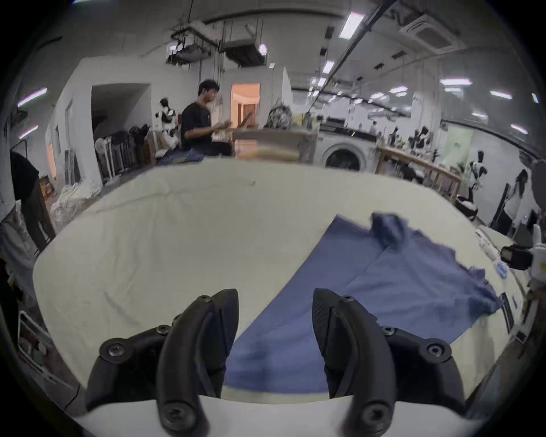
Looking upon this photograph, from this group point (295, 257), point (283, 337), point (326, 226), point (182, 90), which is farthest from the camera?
point (182, 90)

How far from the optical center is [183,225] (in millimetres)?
360

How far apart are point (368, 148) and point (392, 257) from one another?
133.9cm

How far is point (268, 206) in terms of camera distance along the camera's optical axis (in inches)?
18.15

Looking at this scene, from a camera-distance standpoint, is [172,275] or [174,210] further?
[174,210]

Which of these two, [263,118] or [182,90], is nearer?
[182,90]

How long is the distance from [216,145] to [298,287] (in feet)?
6.216

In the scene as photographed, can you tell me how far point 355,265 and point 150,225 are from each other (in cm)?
49.7

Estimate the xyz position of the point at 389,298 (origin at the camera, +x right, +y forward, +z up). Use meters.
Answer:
(0.216, 0.226, -0.148)

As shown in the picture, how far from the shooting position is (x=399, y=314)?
195 mm

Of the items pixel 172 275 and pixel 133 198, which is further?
pixel 133 198

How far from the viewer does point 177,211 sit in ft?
1.325

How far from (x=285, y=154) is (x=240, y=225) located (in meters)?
1.522

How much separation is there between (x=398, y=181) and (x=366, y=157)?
0.552m

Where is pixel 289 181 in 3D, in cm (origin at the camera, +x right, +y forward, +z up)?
(6.5, 65.2, 15.6)

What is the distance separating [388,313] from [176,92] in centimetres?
624.0

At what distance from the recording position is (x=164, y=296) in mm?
207

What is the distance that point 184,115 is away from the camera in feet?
4.079

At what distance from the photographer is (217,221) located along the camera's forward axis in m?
0.386

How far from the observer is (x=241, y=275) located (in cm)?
26.7

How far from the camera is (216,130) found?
4.628 feet

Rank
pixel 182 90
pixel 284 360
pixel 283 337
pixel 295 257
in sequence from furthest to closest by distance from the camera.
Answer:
pixel 182 90 > pixel 295 257 > pixel 283 337 > pixel 284 360

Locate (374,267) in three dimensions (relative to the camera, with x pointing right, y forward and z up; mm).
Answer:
(211, 288, -101)
